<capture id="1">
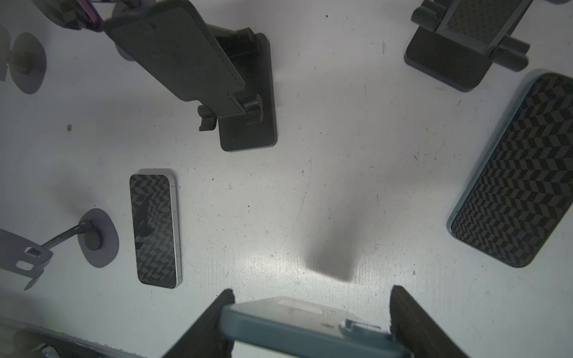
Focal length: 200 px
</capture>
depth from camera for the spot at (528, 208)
Relative to the camera, the spot at (528, 208) sits at a depth of 6.7 inches.

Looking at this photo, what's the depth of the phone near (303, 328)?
From the look of it, the phone near (303, 328) is 2.6 inches from the camera.

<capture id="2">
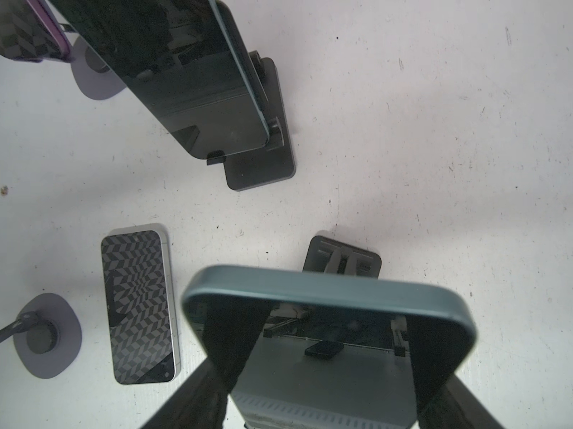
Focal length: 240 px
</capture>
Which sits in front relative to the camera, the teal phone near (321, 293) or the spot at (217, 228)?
Checking the teal phone near (321, 293) against the spot at (217, 228), the one with less depth is the teal phone near (321, 293).

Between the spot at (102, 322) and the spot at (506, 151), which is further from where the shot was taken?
Of the two, the spot at (506, 151) and the spot at (102, 322), the farther is the spot at (102, 322).

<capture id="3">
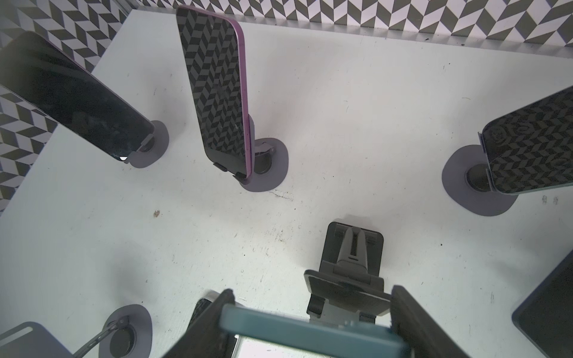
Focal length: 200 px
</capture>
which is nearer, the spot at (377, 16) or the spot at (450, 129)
Comparing how far the spot at (377, 16) and the spot at (450, 129) are from the camera, the nearer is the spot at (450, 129).

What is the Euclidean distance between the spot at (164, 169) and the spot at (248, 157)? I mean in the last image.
The vector from the spot at (164, 169) to the spot at (248, 157) has a length of 8.1 inches.

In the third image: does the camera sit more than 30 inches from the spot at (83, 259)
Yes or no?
No

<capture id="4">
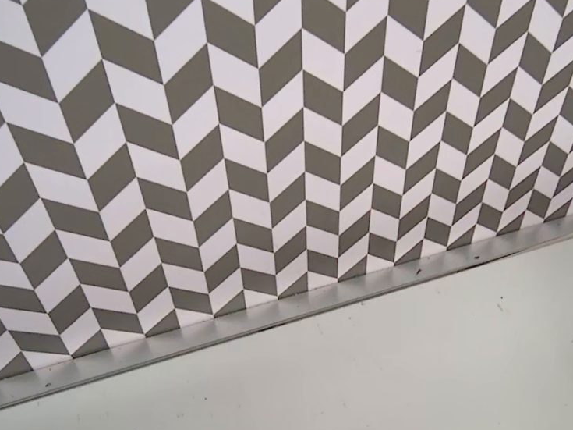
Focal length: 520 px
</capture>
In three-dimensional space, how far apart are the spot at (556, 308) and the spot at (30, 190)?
The distance of the spot at (556, 308) from the spot at (30, 190) is about 13.9 inches.

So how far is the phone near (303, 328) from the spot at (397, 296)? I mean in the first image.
The distance separating the phone near (303, 328) and the spot at (397, 296) is roughly 1.8 inches.

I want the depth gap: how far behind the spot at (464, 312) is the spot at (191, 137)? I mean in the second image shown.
The spot at (191, 137) sits deeper in the scene than the spot at (464, 312), by 6.1 inches.

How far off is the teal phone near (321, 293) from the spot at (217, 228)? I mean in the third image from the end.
Measured point to point, the spot at (217, 228) and the teal phone near (321, 293) are 8.7 inches apart.

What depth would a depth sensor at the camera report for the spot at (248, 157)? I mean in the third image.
The range from the camera to the spot at (248, 157) is 8.9 inches.

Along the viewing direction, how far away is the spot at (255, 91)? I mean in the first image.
The z-distance from the camera to the spot at (255, 91) is 8.8 inches.

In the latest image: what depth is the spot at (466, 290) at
The picture puts the spot at (466, 290) at a depth of 15.3 inches.

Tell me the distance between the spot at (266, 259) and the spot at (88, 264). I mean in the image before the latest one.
In the real scene, the spot at (266, 259) and the spot at (88, 264) are separated by 11.5 inches, point to point.

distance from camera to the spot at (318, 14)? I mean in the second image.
The depth of the spot at (318, 14) is 10.1 inches.

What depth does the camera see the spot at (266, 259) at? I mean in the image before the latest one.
From the lens, the spot at (266, 259) is about 10.5 inches away.

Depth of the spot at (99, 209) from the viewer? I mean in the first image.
The z-distance from the camera to the spot at (99, 209) is 12.0 inches.

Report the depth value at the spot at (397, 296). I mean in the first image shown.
The distance from the camera to the spot at (397, 296) is 3.4 inches.

